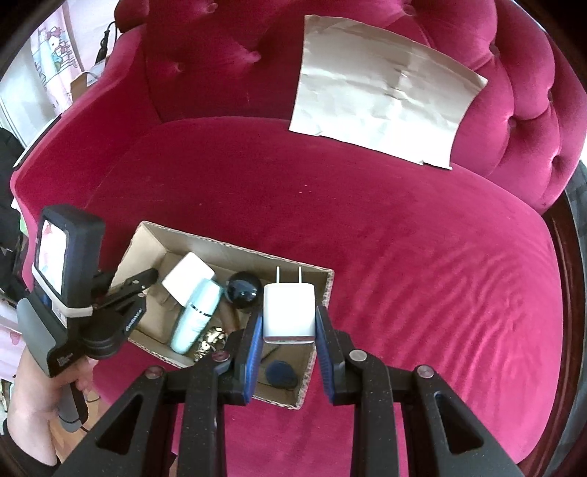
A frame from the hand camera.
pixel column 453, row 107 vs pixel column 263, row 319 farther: Pixel column 453, row 107
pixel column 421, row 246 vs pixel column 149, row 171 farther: Pixel column 149, row 171
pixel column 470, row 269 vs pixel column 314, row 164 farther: Pixel column 314, row 164
